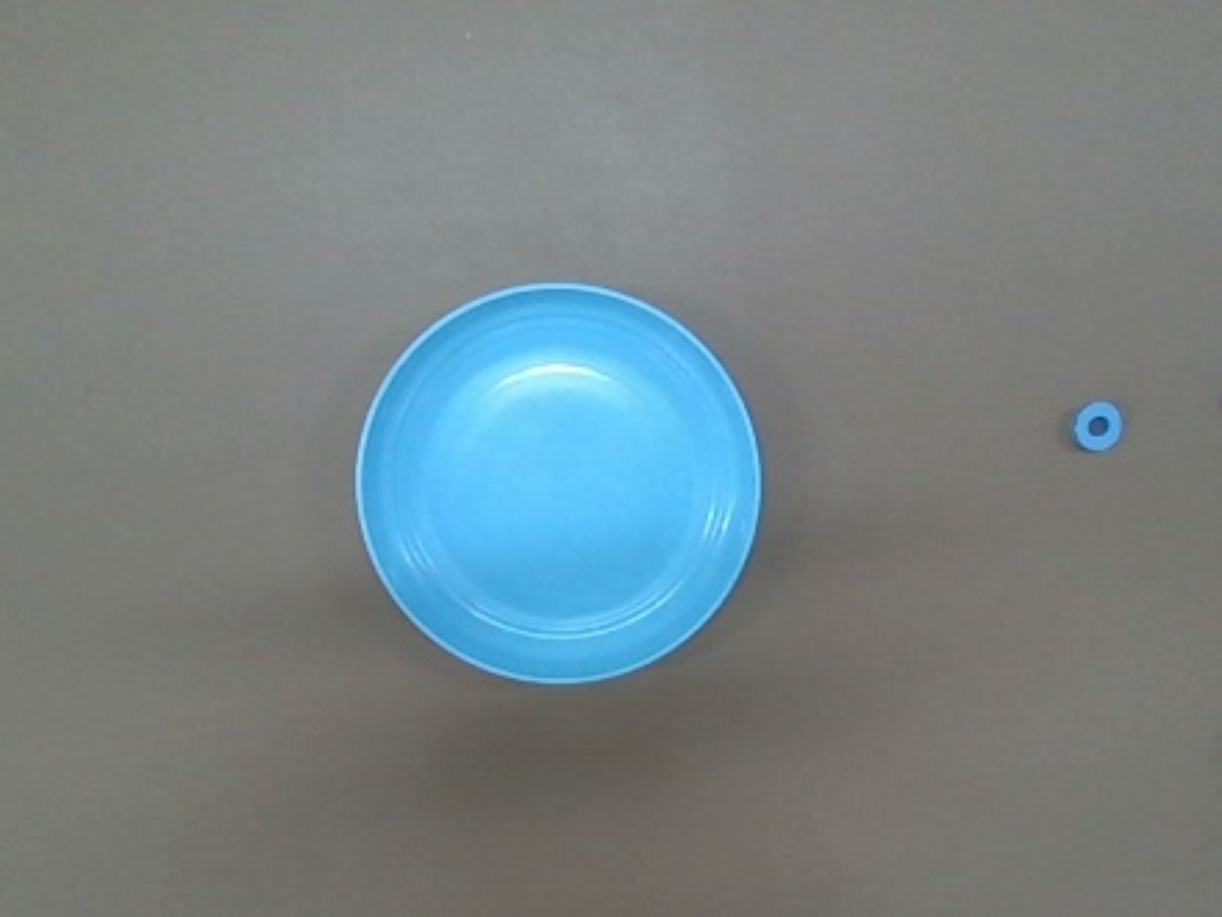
For the blue plate near (556, 457), the width is 7.7 inches.
The range from the camera to the blue plate near (556, 457) is 21.4 inches.
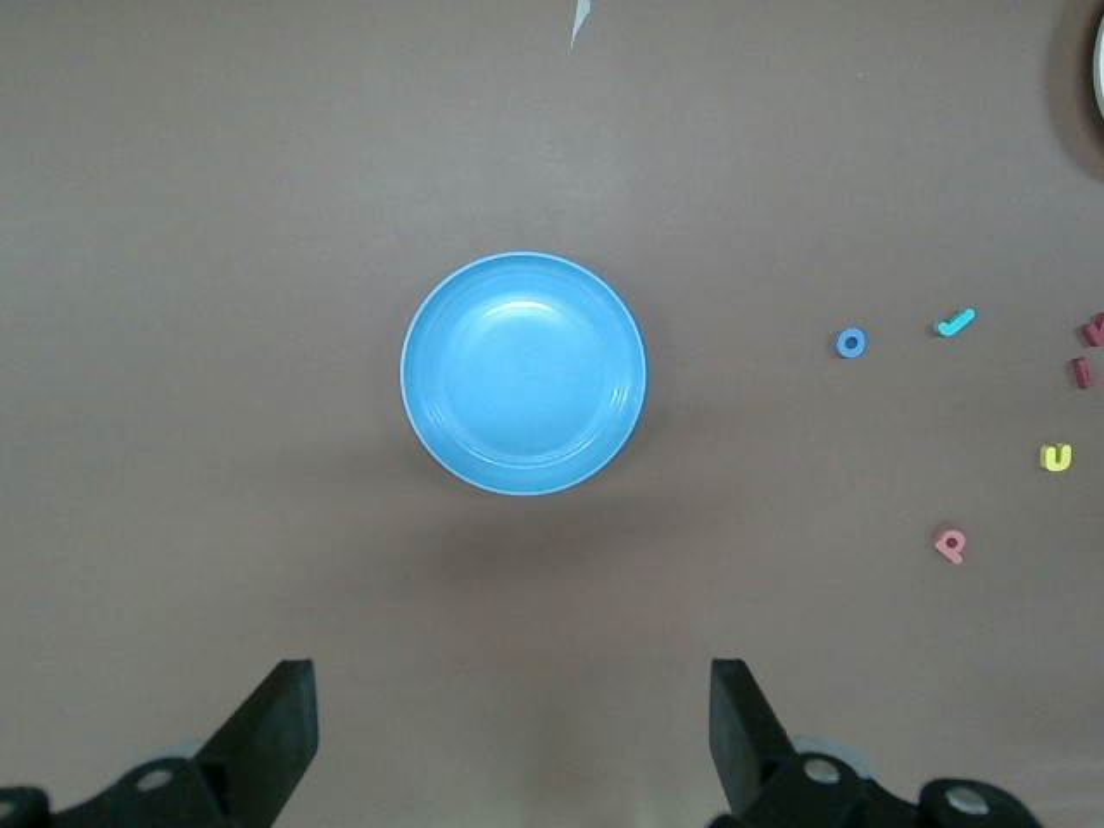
The range from the camera to the blue plate near (523, 352) is 21.8 inches.
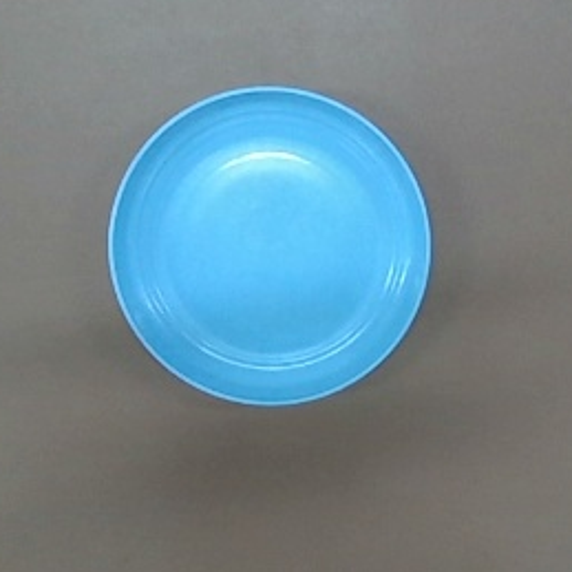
The range from the camera to the blue plate near (268, 226) is 21.4 inches.
